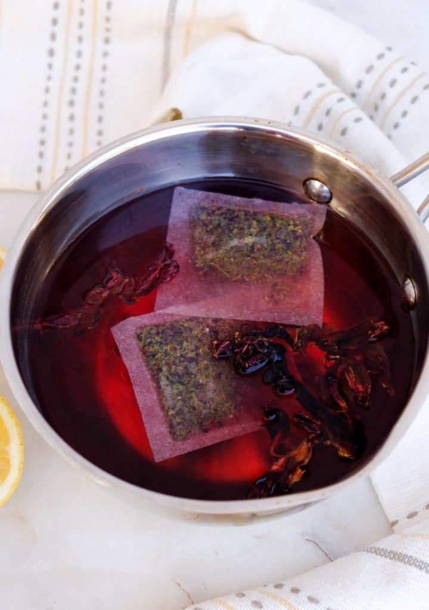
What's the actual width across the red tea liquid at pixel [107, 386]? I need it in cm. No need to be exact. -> Around 15 cm, I'd say.
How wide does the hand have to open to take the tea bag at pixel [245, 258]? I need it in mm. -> The tea bag at pixel [245, 258]: about 65 mm.
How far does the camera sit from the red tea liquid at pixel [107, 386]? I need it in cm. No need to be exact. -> 38 cm.
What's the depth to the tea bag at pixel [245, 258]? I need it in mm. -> About 409 mm.
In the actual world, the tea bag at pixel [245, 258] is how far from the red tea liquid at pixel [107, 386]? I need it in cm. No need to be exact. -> About 8 cm, straight-line.
